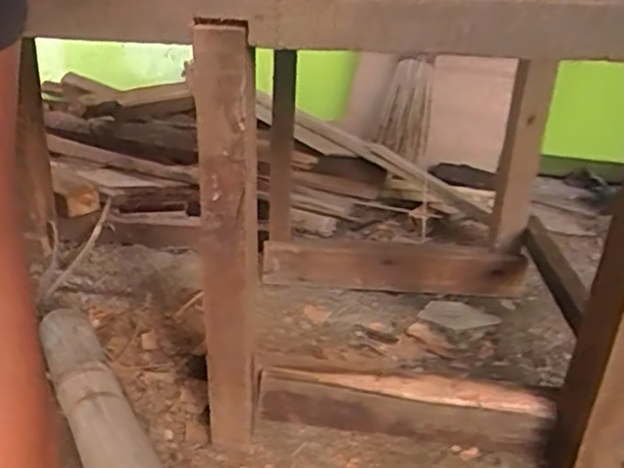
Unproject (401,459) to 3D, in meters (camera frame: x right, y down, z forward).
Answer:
(0.086, 0.224, 0.629)

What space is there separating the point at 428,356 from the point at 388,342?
0.052 m

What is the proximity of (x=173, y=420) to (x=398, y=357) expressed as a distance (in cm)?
30.7

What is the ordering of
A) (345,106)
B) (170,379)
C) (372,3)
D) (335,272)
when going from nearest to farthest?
(372,3)
(170,379)
(335,272)
(345,106)

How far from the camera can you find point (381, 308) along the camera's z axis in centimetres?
91.2

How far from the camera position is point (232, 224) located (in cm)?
51.6

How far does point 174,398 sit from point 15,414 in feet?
1.626

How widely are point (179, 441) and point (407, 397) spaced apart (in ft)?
0.762

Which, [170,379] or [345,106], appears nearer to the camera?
[170,379]

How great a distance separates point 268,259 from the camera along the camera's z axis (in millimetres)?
928

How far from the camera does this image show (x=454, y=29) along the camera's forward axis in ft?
1.449

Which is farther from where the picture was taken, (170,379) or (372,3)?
(170,379)

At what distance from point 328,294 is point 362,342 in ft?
0.353

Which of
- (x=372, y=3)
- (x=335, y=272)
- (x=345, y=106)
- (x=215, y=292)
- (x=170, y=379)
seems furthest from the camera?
(x=345, y=106)

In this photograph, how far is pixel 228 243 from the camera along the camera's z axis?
1.717ft

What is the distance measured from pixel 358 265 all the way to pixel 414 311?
0.101 m

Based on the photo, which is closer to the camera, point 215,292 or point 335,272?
point 215,292

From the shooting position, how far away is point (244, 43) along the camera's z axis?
0.457 meters

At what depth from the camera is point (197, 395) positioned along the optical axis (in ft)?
2.258

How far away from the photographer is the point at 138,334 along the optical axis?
2.584 feet

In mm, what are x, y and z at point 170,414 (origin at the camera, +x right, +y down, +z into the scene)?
(-152, 193, 657)

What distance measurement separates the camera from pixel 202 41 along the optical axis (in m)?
0.456

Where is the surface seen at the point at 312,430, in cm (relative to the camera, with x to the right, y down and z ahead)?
(-0.1, 20.5, 65.4)
